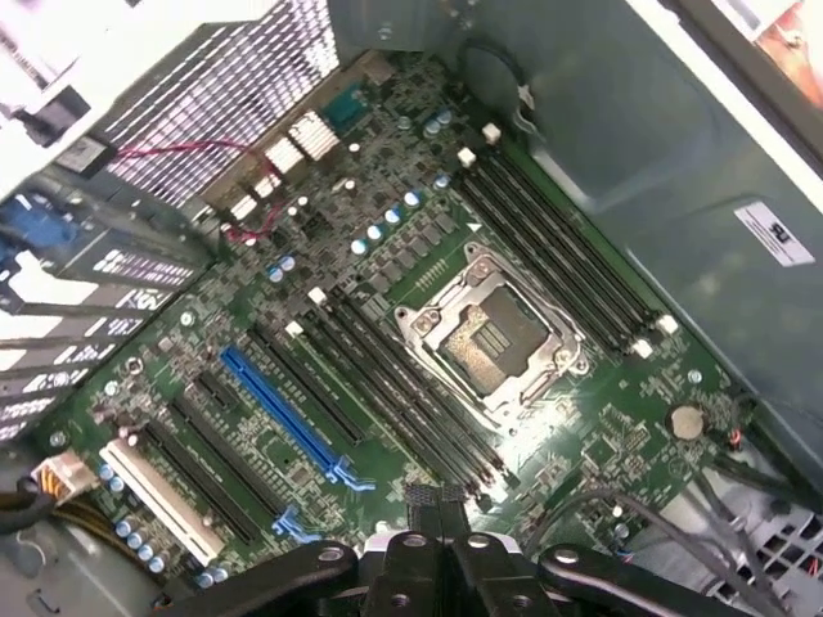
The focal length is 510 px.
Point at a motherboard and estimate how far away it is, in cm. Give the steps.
Pixel: (430, 324)
Opposite edges: (189, 577), (586, 218)
Apparent span = sqrt((586 - 189)**2 + (577 - 218)**2) = 535 px
Real span ~ 31.4 cm
Depth = focal length * real span / apparent span = 510 * 31.4 / 535 = 29.9 cm
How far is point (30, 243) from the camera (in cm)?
18.4
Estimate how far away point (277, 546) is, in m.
0.293
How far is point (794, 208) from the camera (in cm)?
17.6
